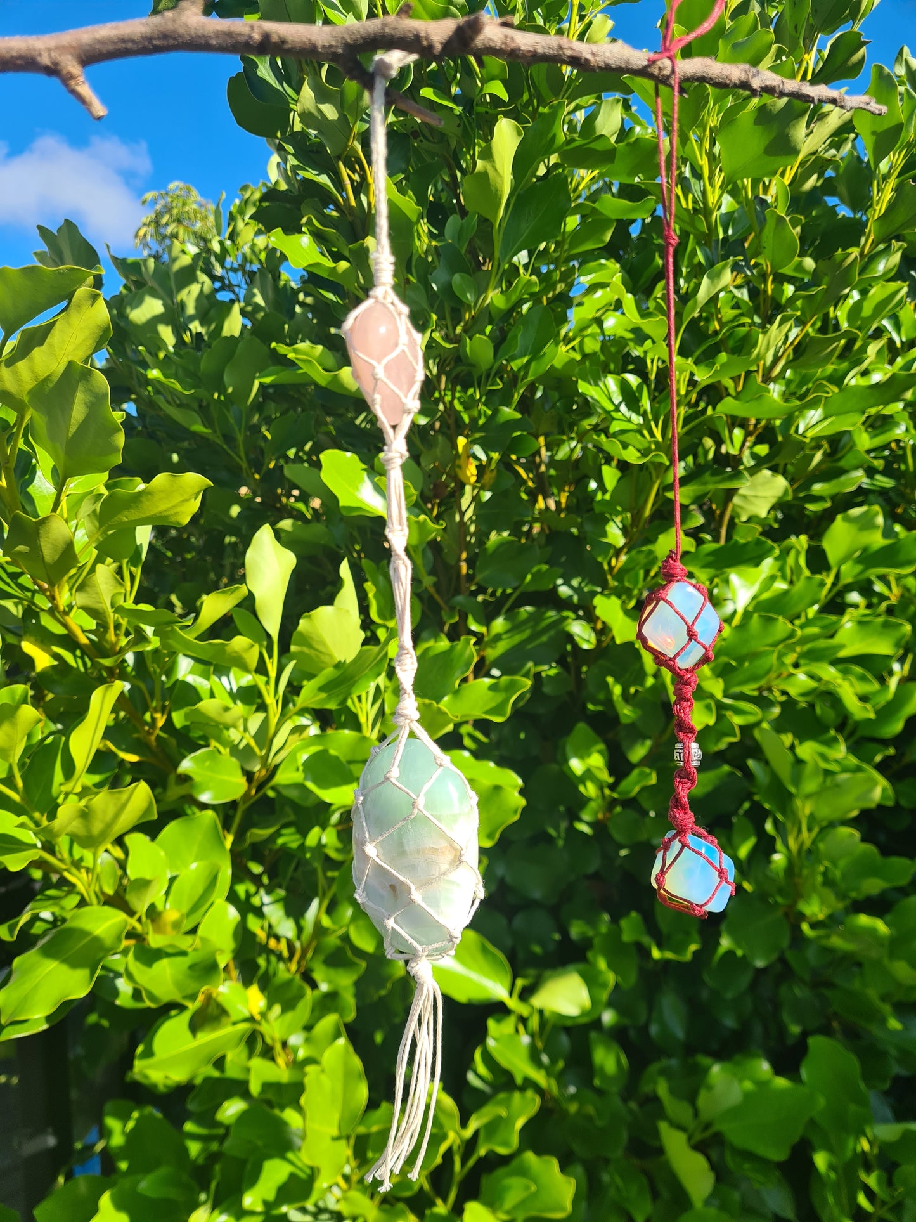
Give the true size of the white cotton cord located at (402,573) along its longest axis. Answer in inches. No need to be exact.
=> 10 inches
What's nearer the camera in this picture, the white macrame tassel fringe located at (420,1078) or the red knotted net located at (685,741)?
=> the white macrame tassel fringe
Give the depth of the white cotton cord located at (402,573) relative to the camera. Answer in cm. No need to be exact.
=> 25 centimeters
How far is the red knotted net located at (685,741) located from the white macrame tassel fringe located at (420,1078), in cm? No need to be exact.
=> 11 centimeters
